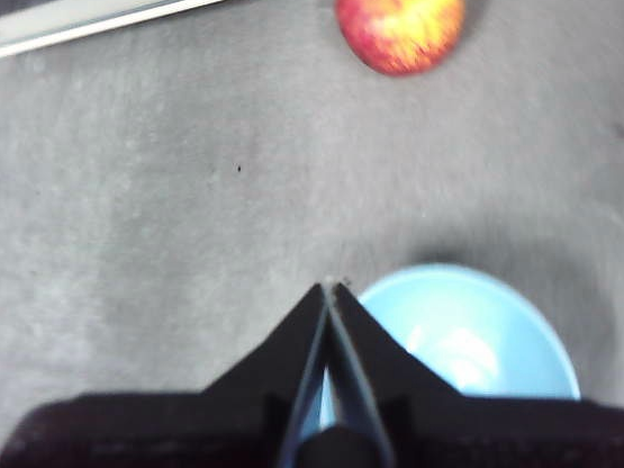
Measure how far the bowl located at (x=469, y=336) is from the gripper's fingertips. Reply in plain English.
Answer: Roughly 17.0 cm.
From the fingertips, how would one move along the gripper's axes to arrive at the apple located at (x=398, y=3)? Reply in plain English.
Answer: Go 3.9 cm right, 7.1 cm up and 18.9 cm forward.
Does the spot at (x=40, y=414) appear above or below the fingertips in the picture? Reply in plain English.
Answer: The spot at (x=40, y=414) appears below the fingertips in the picture.
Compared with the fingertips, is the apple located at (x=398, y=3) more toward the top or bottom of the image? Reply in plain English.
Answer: The apple located at (x=398, y=3) is closer to the top edge than the fingertips.
